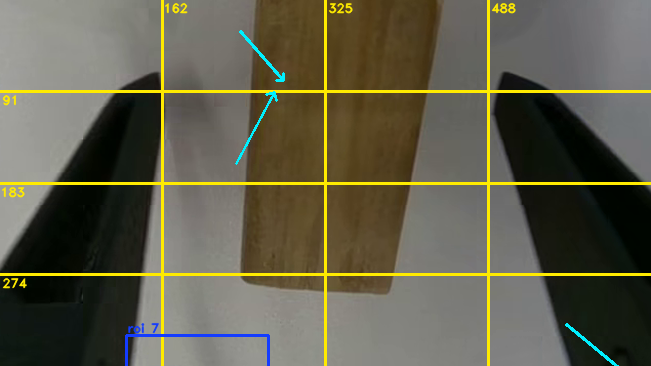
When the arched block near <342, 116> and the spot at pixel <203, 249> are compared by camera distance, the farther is the spot at pixel <203, 249>.
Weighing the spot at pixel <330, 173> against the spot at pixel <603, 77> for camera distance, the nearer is the spot at pixel <330, 173>.
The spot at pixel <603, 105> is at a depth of 0.141m.
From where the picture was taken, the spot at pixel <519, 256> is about 0.162m away.
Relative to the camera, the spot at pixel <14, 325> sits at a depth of 0.077m.
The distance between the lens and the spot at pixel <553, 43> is 0.134m.
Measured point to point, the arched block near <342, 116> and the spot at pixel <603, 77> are 0.063m apart.
